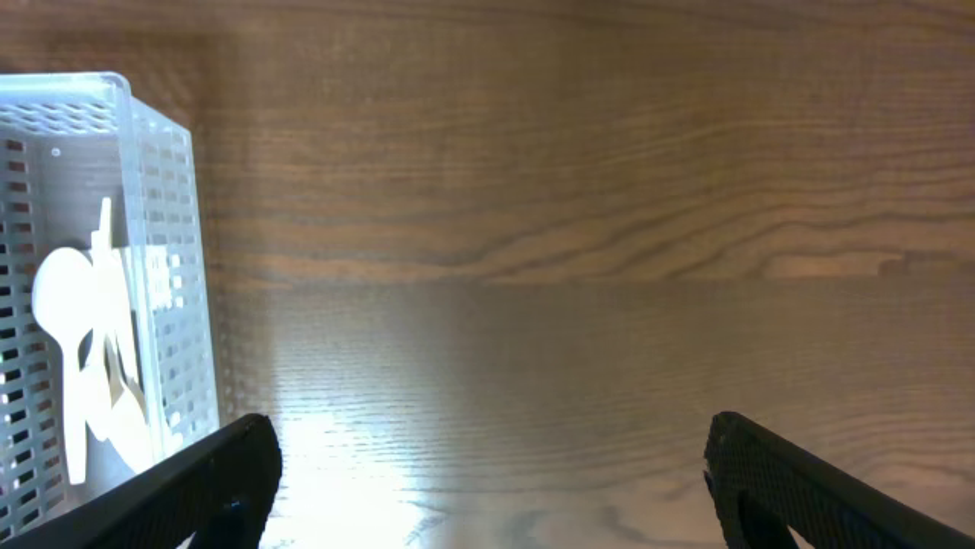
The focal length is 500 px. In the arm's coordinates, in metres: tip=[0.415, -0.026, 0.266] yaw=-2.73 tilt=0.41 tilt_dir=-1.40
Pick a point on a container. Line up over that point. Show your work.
Container: at (93, 147)
Where the gripper would land: (447, 307)
Error right in the picture ≈ -0.246 m
Error up in the picture ≈ 0.114 m
Picture right, in the arm's axes = (cos(yaw), sin(yaw)) = (cos(-2.73), sin(-2.73)) = (-0.916, -0.400)
Picture up, in the arm's axes = (-sin(yaw), cos(yaw)) = (0.400, -0.916)
Move = error right · picture right + error up · picture up = -0.246 · (-0.916, -0.400) + 0.114 · (0.400, -0.916) = (0.271, -0.006) m
Goal = tip + move = (0.415, -0.026) + (0.271, -0.006) = (0.686, -0.032) m
Length of the move = √(0.271² + (-0.006)²) = 0.271 m
Lined up to begin with (within 0.02 m)? 0.271 ≥ 0.02, so no
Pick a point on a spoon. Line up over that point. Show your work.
Spoon: at (66, 296)
Where the gripper would land: (447, 307)
Error right in the picture ≈ -0.263 m
Error up in the picture ≈ 0.010 m
Picture right, in the arm's axes = (cos(yaw), sin(yaw)) = (cos(-2.73), sin(-2.73)) = (-0.916, -0.400)
Picture up, in the arm's axes = (-sin(yaw), cos(yaw)) = (0.400, -0.916)
Move = error right · picture right + error up · picture up = -0.263 · (-0.916, -0.400) + 0.010 · (0.400, -0.916) = (0.245, 0.096) m
Goal = tip + move = (0.415, -0.026) + (0.245, 0.096) = (0.660, 0.070) m
Length of the move = √(0.245² + 0.096²) = 0.263 m
Lined up to begin with (within 0.02 m)? 0.263 ≥ 0.02, so no
